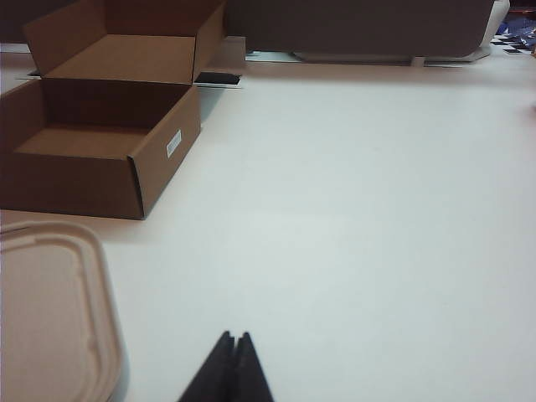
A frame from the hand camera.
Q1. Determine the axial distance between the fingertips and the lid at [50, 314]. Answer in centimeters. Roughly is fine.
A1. 11

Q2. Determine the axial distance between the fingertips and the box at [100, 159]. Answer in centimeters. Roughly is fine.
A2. 21

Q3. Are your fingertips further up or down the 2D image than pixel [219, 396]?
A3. up

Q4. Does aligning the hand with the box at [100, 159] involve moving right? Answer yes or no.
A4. no

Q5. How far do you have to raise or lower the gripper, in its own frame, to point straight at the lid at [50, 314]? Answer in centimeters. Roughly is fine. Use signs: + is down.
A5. 12

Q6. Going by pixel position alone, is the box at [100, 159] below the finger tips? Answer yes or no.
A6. no

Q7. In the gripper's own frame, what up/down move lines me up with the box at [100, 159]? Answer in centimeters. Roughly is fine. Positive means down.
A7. 5

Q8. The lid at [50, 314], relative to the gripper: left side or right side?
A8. left

